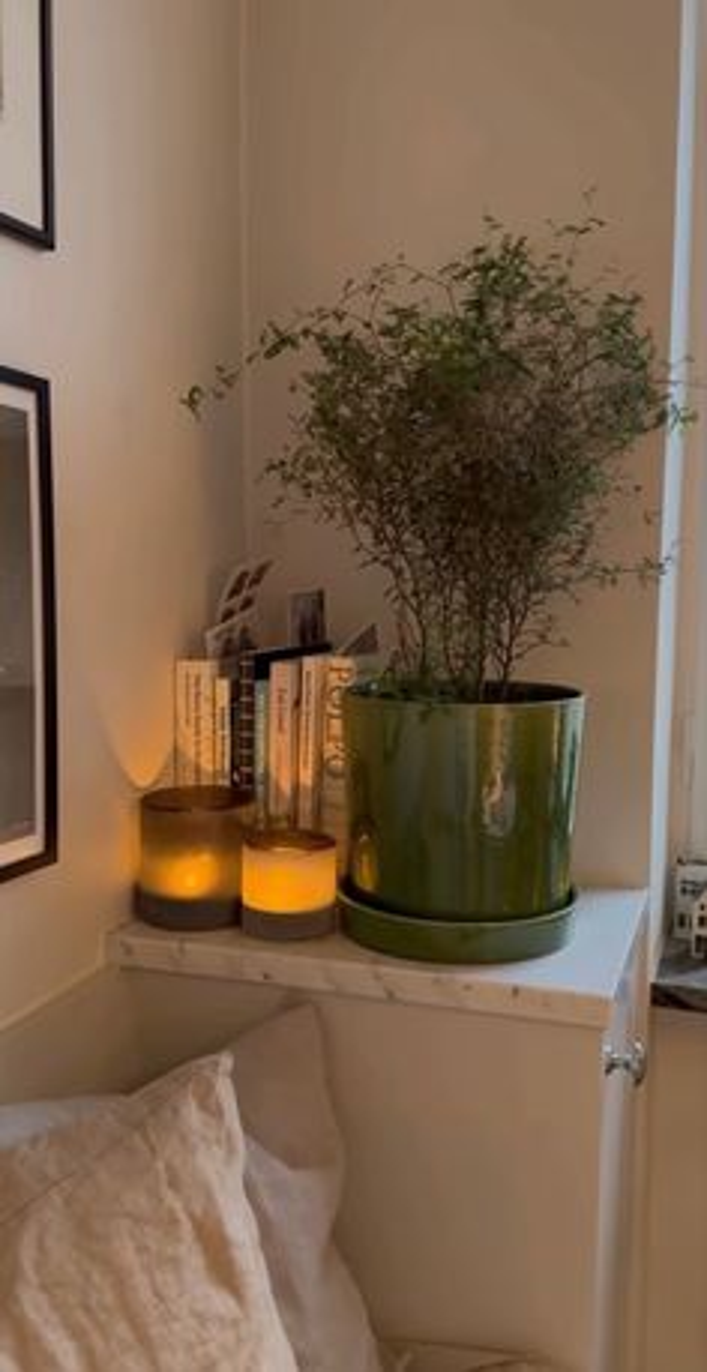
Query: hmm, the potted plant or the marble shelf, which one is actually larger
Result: the potted plant
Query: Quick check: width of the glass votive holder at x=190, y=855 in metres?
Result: ~0.09 m
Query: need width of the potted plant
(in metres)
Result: ~0.46 m
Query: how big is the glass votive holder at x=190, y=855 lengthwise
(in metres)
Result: ~0.14 m
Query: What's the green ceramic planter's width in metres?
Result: ~0.21 m
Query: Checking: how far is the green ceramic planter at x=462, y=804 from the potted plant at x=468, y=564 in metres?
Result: ~0.22 m
